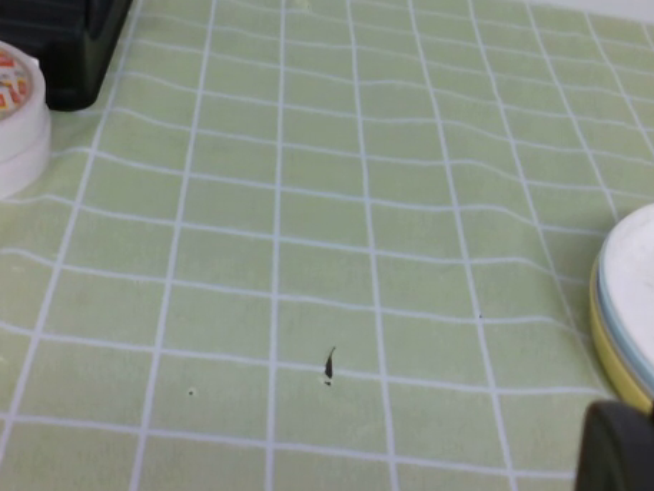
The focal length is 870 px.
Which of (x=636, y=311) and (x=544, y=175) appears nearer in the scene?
(x=636, y=311)

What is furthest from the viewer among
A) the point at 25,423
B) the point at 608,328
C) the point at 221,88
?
the point at 221,88

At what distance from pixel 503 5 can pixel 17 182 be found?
1.345 feet

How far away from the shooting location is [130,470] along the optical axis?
0.32 meters

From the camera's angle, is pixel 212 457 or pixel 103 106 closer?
pixel 212 457

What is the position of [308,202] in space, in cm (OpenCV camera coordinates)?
(-1.0, -2.2, 44.7)

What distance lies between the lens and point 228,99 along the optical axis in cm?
49.1

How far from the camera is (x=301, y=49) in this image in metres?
0.55

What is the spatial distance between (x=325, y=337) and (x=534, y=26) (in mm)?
368

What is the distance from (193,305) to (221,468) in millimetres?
79

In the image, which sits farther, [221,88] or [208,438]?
[221,88]

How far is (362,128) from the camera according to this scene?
0.50m

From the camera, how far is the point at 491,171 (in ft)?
1.66

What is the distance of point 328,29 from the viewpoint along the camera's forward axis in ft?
1.88

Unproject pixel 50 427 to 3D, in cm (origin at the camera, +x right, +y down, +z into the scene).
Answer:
(-10.3, 6.8, 32.2)

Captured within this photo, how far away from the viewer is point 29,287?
0.36 metres

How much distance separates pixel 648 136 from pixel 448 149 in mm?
156

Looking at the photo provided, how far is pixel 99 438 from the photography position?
324 mm

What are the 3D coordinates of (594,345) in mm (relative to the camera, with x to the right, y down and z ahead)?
(129, 48, 426)

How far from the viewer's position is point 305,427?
0.35 metres

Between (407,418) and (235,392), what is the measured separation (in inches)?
2.88

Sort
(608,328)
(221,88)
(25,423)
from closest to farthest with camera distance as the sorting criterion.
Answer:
1. (25,423)
2. (608,328)
3. (221,88)

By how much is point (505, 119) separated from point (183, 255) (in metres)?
0.25
